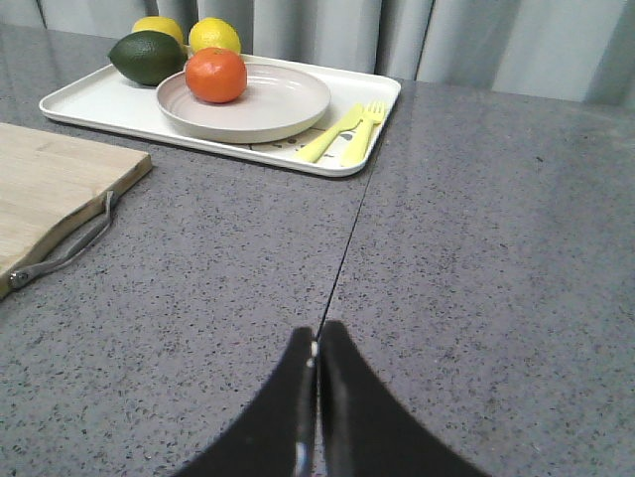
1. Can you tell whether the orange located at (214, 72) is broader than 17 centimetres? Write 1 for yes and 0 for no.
0
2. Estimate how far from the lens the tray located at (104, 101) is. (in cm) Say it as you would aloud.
fifty-nine centimetres
